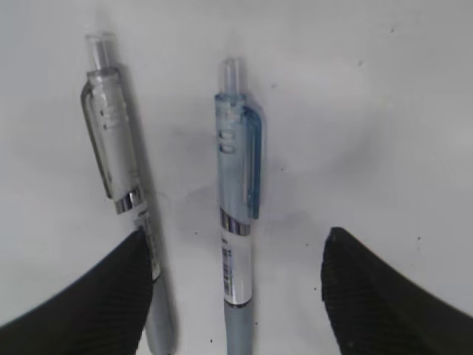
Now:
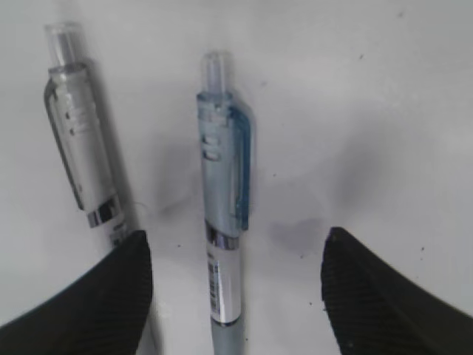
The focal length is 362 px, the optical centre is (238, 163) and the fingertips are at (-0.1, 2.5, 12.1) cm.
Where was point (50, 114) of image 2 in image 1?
[86, 111]
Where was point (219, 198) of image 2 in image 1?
[233, 188]
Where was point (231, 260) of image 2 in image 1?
[243, 245]
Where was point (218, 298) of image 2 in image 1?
[231, 281]
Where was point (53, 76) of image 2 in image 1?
[90, 78]
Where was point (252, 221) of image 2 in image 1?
[263, 211]
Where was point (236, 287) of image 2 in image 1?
[248, 271]
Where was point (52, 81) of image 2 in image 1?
[90, 83]
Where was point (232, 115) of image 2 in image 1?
[245, 113]
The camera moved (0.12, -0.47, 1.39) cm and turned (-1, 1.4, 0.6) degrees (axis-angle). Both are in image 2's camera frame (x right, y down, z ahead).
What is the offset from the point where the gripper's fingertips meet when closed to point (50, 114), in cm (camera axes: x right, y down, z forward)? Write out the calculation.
In image 1: (86, 111)
Lens distortion: small
With the camera's turn undone = (86, 111) rotated by (1, -1.4, -0.6) degrees = (74, 106)
Shift in x = 74 − 50 = 24 px
Pixels from centre = 74 − 238 = -164 px
Depth = (focal length × move right − pixels from centre × move ahead) / shift = (362 × 0.12 − (-164) × 1.39) / 24 = (43.44 − (-227.96)) / 24 = 271.4 / 24 = 11.3 cm
Right of the camera = (x − centre x) × depth / focal length = (50 − 238) × 11.3 / 362 = -5.9 cm
Down from the camera = (y − centre y) × depth / focal length = (114 − 163) × 11.3 / 362 = -1.5 cm
From the fingertips = (right, down, depth) − fingertips = (-5.9, -1.5, 11.3) − (-0.1, 2.5, 12.1) = (-5.8, -4.0, -0.8) cm
Between the fingers? no
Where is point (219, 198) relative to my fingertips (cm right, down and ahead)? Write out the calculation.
In image 1: (233, 188)
Lens distortion: small
With the camera's turn undone = (233, 188) rotated by (1, -1.4, -0.6) degrees = (224, 182)
Shift in y = 182 − 198 = -16 px
Pixels from centre = 182 − 163 = 19 px
Depth = (focal length × move down − pixels from centre × move ahead) / shift = (362 × (-0.47) − 19 × 1.39) / (-16) = (-170.14 − 26.41) / (-16) = -196.55 / (-16) = 12.3 cm
Right of the camera = (x − centre x) × depth / focal length = (219 − 238) × 12.3 / 362 = -0.6 cm
Down from the camera = (y − centre y) × depth / focal length = (198 − 163) × 12.3 / 362 = 1.2 cm
From the fingertips = (right, down, depth) − fingertips = (-0.6, 1.2, 12.3) − (-0.1, 2.5, 12.1) = (-0.5, -1.3, 0.2) cm
Between the fingers? maybe
